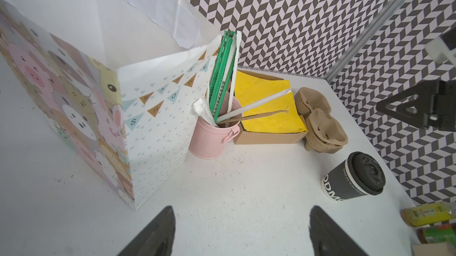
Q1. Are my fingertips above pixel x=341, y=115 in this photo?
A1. No.

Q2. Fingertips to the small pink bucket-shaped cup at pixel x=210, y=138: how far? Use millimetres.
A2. 238 mm from the fingertips.

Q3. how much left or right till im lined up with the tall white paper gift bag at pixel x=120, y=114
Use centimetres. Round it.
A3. It's 8 cm left.

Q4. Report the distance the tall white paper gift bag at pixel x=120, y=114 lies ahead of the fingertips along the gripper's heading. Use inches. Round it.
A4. Still 2 in.

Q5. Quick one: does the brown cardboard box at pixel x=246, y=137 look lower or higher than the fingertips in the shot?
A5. In the shot, the brown cardboard box at pixel x=246, y=137 appears higher than the fingertips.

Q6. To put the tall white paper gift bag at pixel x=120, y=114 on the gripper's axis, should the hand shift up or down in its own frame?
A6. Shift up.

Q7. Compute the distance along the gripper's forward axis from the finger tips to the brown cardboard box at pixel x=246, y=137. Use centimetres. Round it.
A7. About 30 cm along the axis.

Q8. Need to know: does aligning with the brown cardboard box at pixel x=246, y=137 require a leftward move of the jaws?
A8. no

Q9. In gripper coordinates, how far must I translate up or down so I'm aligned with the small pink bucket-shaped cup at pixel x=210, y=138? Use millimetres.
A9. It's 92 mm down in the gripper's frame.

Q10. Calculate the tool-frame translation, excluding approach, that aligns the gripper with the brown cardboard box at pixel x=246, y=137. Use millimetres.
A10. It's 24 mm right and 145 mm down in the gripper's frame.

